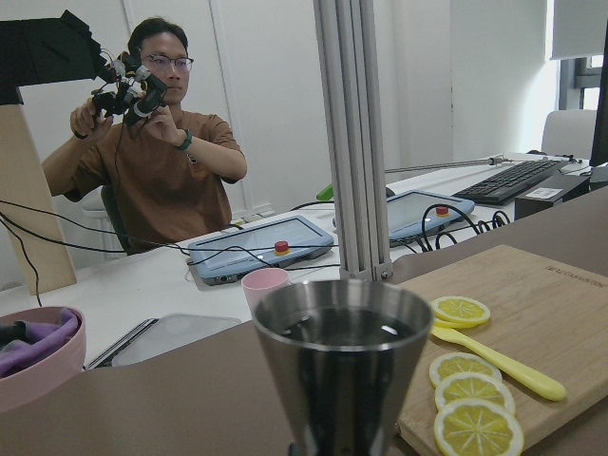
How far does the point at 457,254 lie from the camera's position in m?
0.636

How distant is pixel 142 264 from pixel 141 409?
70.1cm

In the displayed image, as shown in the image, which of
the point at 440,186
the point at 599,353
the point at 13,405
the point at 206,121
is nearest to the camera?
the point at 599,353

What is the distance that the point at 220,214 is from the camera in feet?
5.095

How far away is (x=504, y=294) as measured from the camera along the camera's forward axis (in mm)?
491

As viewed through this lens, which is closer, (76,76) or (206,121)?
(76,76)

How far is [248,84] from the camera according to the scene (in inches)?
95.17

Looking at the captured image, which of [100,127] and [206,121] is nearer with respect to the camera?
[100,127]

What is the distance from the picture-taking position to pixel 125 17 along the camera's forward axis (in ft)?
6.926

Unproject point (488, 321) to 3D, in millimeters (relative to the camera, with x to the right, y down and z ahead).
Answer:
(185, 92, 444)

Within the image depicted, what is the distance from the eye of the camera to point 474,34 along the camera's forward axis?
2.276 m

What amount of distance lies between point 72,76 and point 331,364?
1.006 m

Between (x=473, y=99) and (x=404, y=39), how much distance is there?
0.501 metres

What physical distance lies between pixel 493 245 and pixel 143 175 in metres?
1.084

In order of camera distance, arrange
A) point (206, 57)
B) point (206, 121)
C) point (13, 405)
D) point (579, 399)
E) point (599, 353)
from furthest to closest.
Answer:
point (206, 57), point (206, 121), point (13, 405), point (599, 353), point (579, 399)

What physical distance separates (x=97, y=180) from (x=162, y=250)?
1.320ft

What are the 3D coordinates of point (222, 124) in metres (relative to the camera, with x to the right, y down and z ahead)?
(-0.280, -0.362, 1.516)

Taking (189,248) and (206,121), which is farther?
(206,121)

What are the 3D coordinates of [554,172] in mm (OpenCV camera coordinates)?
(743, -173, 1311)

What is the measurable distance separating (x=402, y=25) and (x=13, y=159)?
2.128 m

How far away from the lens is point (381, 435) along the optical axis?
11.4 cm

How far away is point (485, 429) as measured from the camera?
308mm

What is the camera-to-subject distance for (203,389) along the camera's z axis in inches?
16.72
